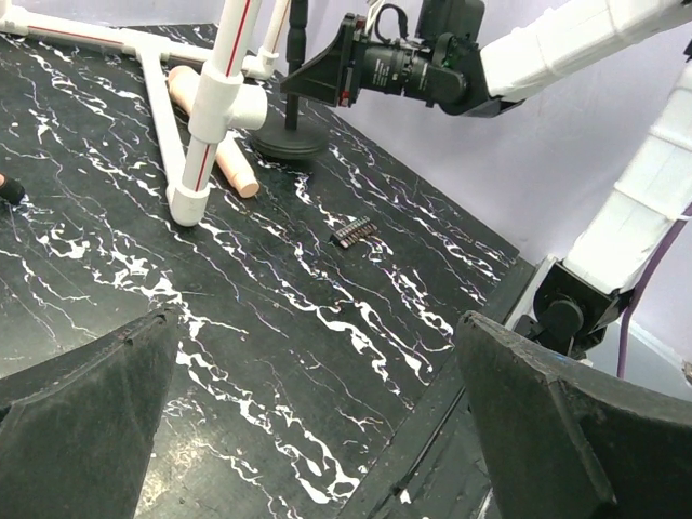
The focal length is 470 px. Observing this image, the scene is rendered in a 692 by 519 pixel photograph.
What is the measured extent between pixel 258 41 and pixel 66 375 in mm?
914

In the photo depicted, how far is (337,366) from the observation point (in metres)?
0.442

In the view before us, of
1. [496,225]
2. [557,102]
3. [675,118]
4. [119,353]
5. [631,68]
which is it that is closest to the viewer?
[119,353]

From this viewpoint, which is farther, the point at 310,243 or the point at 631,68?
the point at 631,68

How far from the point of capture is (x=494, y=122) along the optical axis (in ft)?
2.348

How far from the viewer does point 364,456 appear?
0.389m

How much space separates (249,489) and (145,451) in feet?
0.790

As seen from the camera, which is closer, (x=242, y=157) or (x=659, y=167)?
(x=659, y=167)

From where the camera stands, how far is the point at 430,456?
42.0cm

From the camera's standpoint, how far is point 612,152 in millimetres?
650

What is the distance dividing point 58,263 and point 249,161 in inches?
11.23

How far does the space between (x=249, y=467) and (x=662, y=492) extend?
1.070 ft

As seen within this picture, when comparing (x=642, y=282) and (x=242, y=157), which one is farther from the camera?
(x=242, y=157)

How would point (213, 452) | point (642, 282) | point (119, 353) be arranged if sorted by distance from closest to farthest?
point (119, 353) → point (213, 452) → point (642, 282)

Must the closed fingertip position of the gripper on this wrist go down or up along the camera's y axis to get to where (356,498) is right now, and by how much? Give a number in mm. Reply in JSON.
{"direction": "down", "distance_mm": 169}

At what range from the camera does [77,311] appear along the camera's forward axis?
0.370m

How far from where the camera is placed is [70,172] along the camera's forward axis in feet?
1.546

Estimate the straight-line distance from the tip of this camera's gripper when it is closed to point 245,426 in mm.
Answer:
252

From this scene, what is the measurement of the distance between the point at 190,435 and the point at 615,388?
0.321m

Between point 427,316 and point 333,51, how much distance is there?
0.331m

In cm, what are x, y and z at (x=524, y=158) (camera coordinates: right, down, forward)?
(26.8, -15.2, 71.5)

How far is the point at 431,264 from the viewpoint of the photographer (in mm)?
621

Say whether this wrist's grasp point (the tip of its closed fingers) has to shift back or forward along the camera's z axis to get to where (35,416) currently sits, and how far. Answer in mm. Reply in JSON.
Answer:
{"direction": "back", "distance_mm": 75}

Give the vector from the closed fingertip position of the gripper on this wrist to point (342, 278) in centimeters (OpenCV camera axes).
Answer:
(0.5, 0.2, 38.2)

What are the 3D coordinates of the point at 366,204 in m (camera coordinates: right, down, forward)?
(0.027, -0.076, 0.655)

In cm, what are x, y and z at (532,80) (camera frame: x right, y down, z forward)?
(18.3, -17.6, 46.9)

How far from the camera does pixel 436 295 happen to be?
57.9cm
